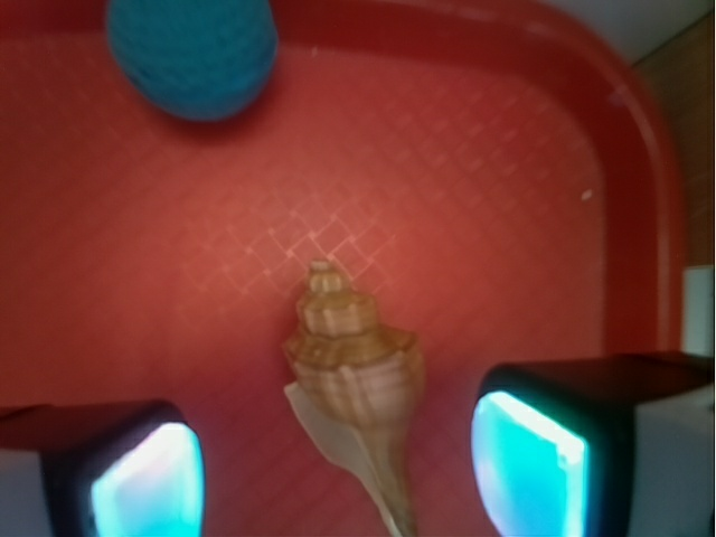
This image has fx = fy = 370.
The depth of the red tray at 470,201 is 12.0 cm.
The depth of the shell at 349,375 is 9.1 cm.
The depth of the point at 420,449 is 11.5 cm.
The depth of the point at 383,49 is 11.6 cm.
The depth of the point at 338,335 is 8.9 cm.
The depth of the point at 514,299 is 12.0 cm.
